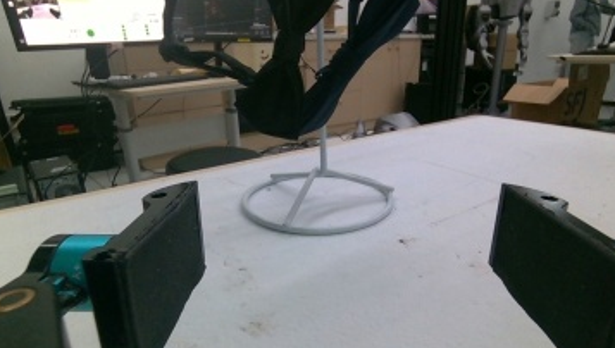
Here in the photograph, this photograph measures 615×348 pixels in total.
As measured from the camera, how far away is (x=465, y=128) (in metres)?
0.60

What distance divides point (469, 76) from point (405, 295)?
3.96 metres

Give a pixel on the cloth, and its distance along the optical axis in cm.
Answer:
[281, 92], 23.5 cm

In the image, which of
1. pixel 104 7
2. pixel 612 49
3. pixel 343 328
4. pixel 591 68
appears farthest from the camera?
pixel 591 68

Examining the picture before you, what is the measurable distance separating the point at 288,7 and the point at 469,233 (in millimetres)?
197

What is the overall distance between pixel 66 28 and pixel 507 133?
4.956 ft

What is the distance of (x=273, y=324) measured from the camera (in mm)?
185

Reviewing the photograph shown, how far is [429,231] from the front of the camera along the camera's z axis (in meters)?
0.28

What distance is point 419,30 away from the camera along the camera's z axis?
3.61 meters

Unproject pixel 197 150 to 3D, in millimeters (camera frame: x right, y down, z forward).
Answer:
(-388, -81, 1318)

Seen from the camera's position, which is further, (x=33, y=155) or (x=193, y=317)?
(x=33, y=155)

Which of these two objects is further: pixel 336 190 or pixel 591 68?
pixel 591 68

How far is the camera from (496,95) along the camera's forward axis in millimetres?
3522

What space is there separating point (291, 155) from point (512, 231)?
387 mm

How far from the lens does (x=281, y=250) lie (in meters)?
0.25

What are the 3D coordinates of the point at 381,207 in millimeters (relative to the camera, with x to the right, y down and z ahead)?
(63, 29, 318)

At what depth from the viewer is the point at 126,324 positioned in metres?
0.06

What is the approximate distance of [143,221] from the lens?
0.252ft
